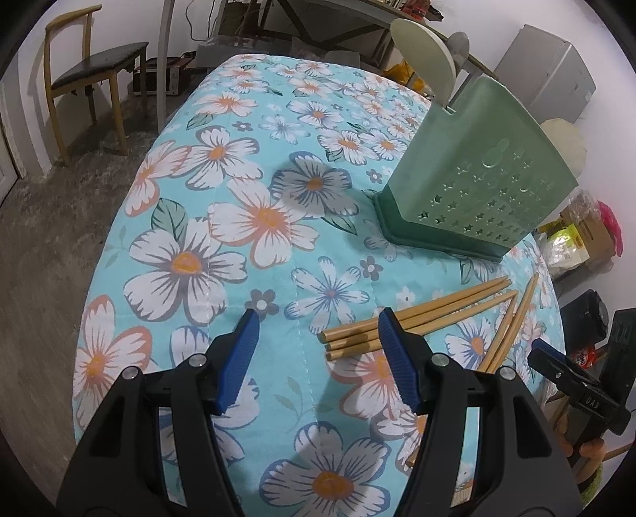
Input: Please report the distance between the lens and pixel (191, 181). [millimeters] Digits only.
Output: 145
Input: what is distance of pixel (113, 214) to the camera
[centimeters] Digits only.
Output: 58.7
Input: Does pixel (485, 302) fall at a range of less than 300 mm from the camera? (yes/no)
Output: yes
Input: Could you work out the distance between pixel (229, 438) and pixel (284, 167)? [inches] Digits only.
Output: 7.3
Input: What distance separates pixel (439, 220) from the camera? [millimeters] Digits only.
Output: 177
